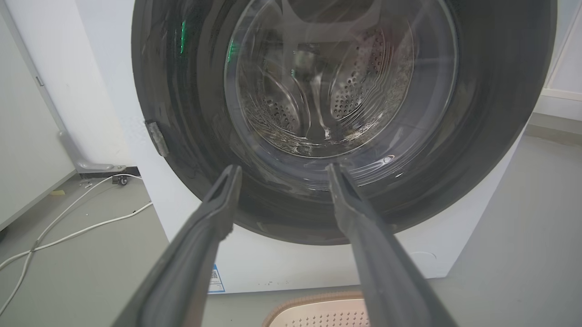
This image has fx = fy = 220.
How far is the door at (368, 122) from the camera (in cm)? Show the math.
Real size ≈ 49.7 cm
Endpoints: (145, 122), (526, 122)
Apparent size = 526 - 145 = 381 px
Distance from the camera = focal length · real size / apparent size = 220 · 49.7 / 381 = 28.7 cm
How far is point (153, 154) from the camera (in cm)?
32.4
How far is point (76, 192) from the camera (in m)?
0.95
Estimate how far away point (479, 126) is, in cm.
29.4
